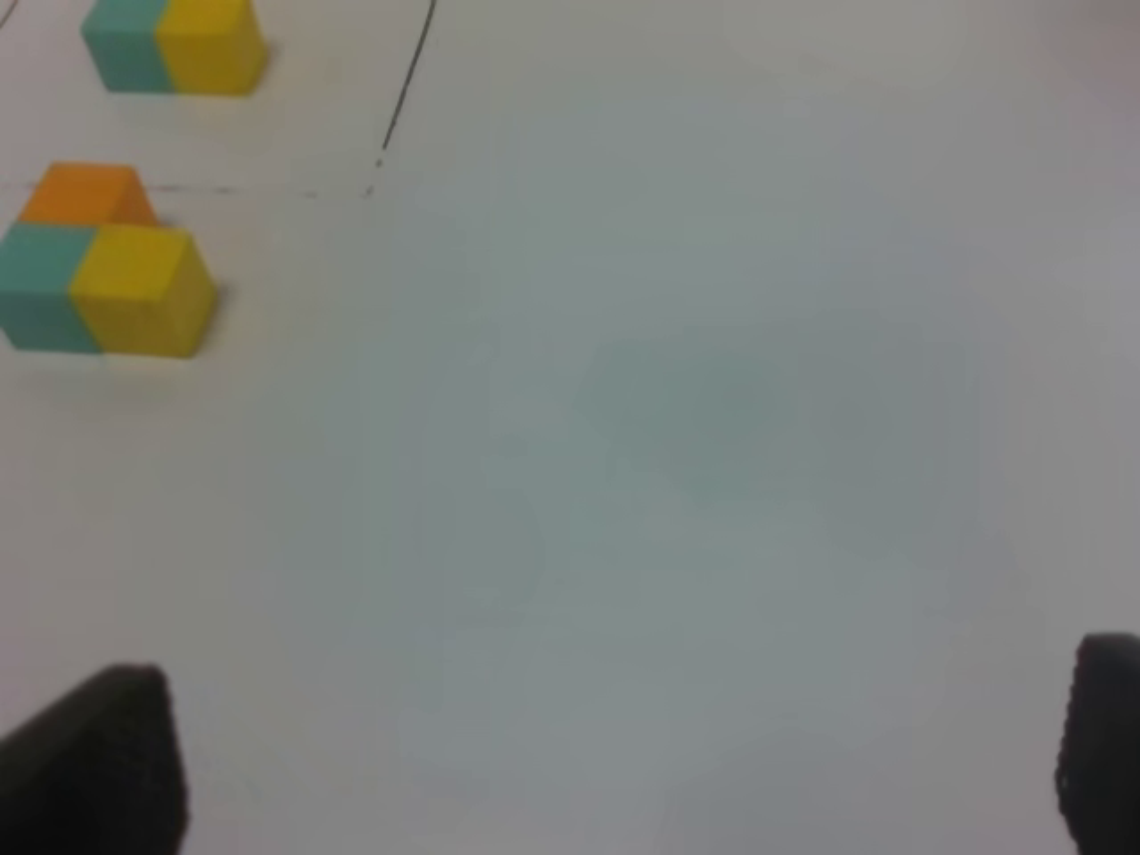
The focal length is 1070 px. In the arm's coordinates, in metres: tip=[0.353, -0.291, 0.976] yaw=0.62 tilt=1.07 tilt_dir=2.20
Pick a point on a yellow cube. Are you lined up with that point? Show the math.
Yellow cube: at (145, 294)
Where the gripper would land if it went straight down: below the image
Error right in the image ≈ -0.175 m
Error up in the image ≈ 0.265 m
Image right, in the arm's axes = (cos(yaw), sin(yaw)) = (cos(0.62), sin(0.62)) = (0.814, 0.581)
Image up, in the arm's axes = (-sin(yaw), cos(yaw)) = (-0.581, 0.814)
Move = error right · image right + error up · image up = -0.175 · (0.814, 0.581) + 0.265 · (-0.581, 0.814) = (-0.296, 0.114) m
Target = tip + move = (0.353, -0.291) + (-0.296, 0.114) = (0.057, -0.177) m
Distance to move = √((-0.296)² + 0.114²) = 0.317 m
Lined up (within 0.02 m)? 0.317 ≥ 0.02, so no
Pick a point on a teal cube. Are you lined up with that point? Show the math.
Teal cube: at (41, 257)
Where the gripper would land if it went straight down: below the image
Error right in the image ≈ -0.220 m
Error up in the image ≈ 0.285 m
Image right, in the arm's axes = (cos(yaw), sin(yaw)) = (cos(0.62), sin(0.62)) = (0.814, 0.581)
Image up, in the arm's axes = (-sin(yaw), cos(yaw)) = (-0.581, 0.814)
Move = error right · image right + error up · image up = -0.220 · (0.814, 0.581) + 0.285 · (-0.581, 0.814) = (-0.345, 0.104) m
Target = tip + move = (0.353, -0.291) + (-0.345, 0.104) = (0.008, -0.187) m
Distance to move = √((-0.345)² + 0.104²) = 0.360 m
Lined up (within 0.02 m)? 0.360 ≥ 0.02, so no
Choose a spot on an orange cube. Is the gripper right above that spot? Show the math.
Orange cube: at (77, 195)
Where the gripper would land if it went straight down: below the image
Error right in the image ≈ -0.216 m
Error up in the image ≈ 0.325 m
Image right, in the arm's axes = (cos(yaw), sin(yaw)) = (cos(0.62), sin(0.62)) = (0.814, 0.581)
Image up, in the arm's axes = (-sin(yaw), cos(yaw)) = (-0.581, 0.814)
Move = error right · image right + error up · image up = -0.216 · (0.814, 0.581) + 0.325 · (-0.581, 0.814) = (-0.365, 0.139) m
Target = tip + move = (0.353, -0.291) + (-0.365, 0.139) = (-0.012, -0.152) m
Distance to move = √((-0.365)² + 0.139²) = 0.391 m
Lined up (within 0.02 m)? 0.391 ≥ 0.02, so no
